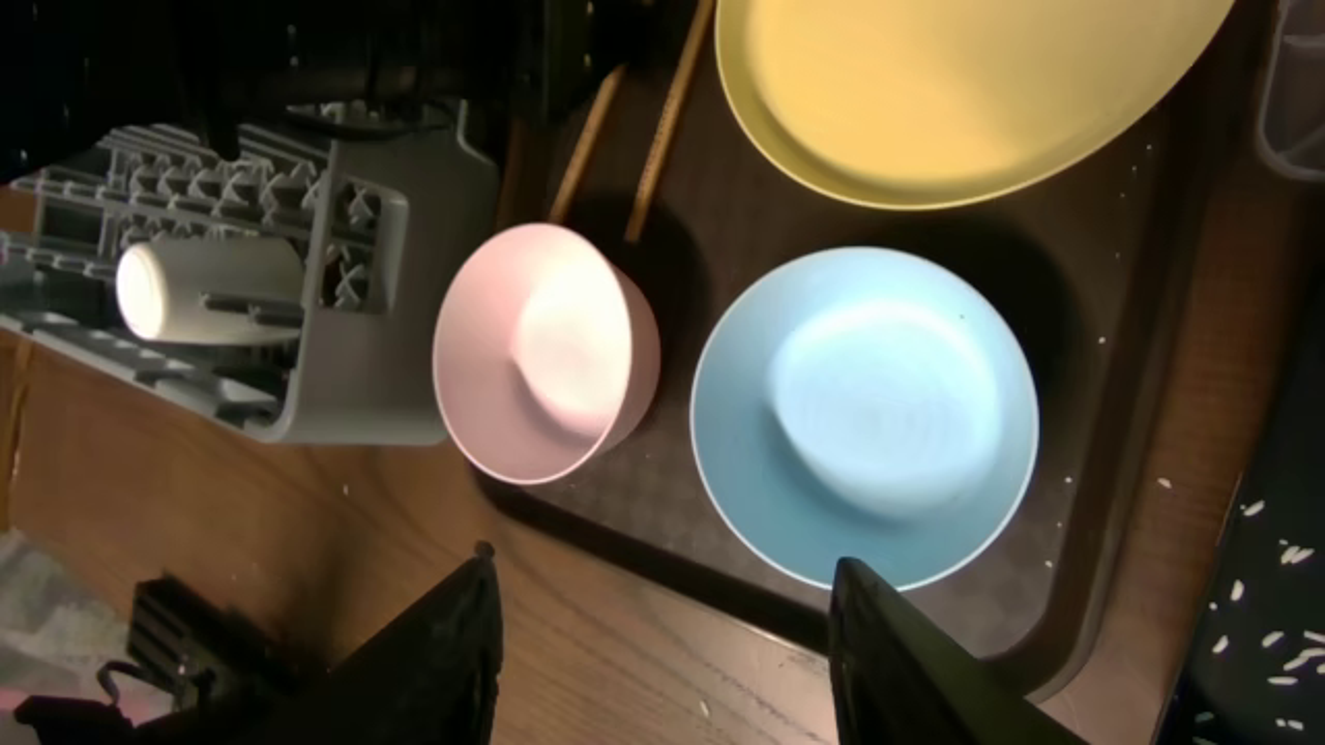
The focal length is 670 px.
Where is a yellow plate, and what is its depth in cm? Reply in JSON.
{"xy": [918, 104], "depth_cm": 26.8}
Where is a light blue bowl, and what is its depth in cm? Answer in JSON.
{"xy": [866, 410], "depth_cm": 27.1}
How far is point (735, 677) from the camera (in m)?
0.301
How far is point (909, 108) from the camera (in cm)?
26.9
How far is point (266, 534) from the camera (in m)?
0.490
